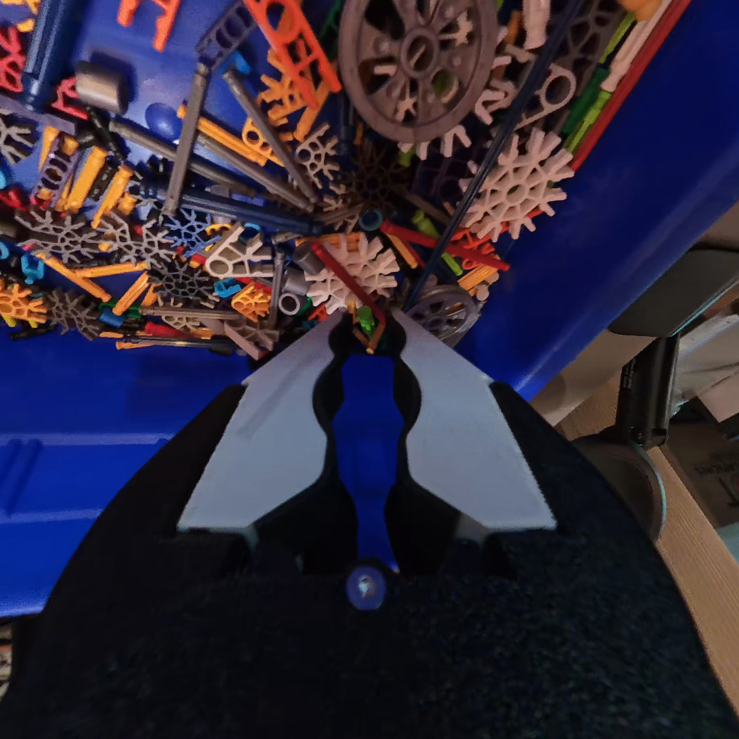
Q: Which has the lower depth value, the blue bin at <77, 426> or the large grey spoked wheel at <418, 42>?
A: The large grey spoked wheel is nearer.
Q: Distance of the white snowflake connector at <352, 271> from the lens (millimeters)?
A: Close to 141mm.
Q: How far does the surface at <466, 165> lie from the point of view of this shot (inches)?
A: I'd estimate 4.7in.
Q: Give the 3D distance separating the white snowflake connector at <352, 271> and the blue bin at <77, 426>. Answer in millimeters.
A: ~117mm
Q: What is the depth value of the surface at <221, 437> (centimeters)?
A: I'd say 8.1cm.
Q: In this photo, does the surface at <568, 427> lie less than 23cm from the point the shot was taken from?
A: Nope.
